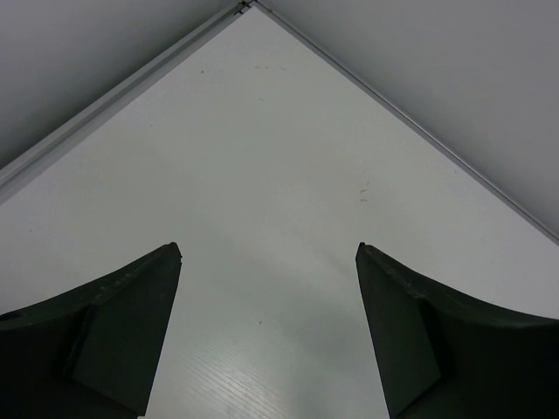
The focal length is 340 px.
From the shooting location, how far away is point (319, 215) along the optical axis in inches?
19.74

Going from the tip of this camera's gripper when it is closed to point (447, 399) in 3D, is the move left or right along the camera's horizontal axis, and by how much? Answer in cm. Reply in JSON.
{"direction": "right", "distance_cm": 4.2}

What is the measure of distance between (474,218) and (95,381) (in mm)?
686

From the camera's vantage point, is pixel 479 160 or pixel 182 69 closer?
pixel 182 69

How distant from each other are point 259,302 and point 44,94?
40.2 centimetres

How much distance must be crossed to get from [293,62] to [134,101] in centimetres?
30.1

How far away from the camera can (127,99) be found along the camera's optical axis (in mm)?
463

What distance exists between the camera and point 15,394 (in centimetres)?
6.1

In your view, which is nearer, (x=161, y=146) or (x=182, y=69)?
(x=161, y=146)

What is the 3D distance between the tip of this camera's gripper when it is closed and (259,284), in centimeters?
28.5

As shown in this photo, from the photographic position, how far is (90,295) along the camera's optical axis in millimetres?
90

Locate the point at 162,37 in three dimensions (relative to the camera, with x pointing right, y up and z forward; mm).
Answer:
(-221, 319, 625)

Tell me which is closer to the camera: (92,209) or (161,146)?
(92,209)

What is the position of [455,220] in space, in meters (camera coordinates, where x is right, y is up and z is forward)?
(0.311, -0.019, 0.613)

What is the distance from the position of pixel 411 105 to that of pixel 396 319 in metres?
0.710

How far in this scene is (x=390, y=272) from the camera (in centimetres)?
10.7

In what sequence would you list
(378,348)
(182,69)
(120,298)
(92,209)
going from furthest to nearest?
(182,69) → (92,209) → (378,348) → (120,298)

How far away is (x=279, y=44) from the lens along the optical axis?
63.3cm

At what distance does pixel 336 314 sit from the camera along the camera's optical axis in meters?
0.445

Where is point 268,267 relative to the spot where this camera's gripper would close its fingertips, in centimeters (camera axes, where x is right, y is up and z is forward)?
(-1.1, -5.5, 28.8)

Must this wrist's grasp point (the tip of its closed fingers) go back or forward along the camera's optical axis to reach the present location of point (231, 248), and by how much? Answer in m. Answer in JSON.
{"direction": "forward", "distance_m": 0.279}

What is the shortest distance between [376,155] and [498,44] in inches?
10.80

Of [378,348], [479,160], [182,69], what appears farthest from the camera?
[479,160]

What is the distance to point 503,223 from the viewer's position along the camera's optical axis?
26.11 inches

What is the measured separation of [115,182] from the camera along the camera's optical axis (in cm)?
40.8

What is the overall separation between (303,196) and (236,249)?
0.134 metres

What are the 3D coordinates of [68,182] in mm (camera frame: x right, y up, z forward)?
(-244, 31, 387)
